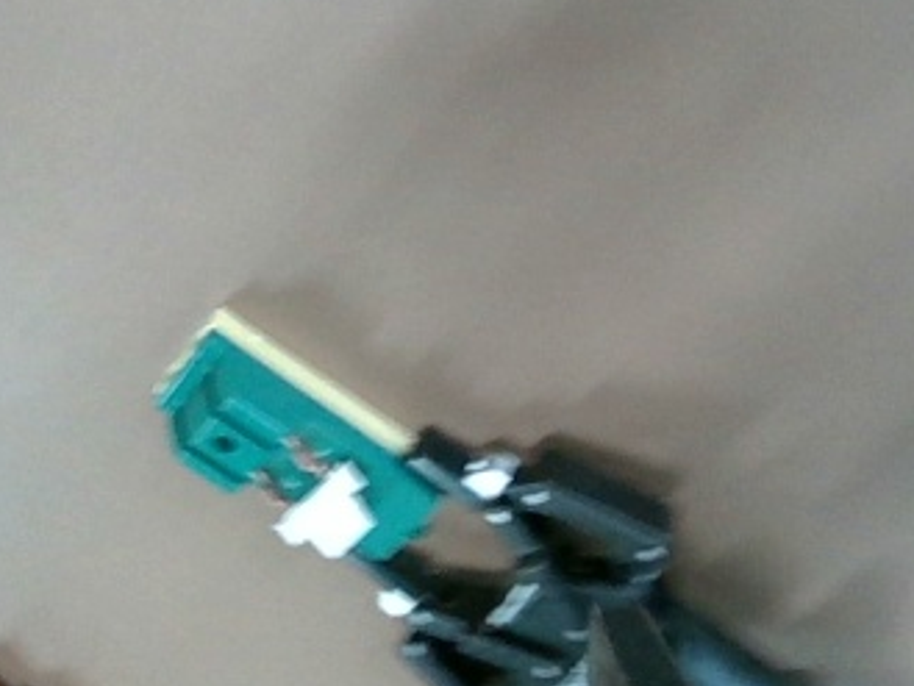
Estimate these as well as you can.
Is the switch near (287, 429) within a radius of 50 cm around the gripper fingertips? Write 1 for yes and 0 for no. 1
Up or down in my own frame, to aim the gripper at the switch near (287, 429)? down
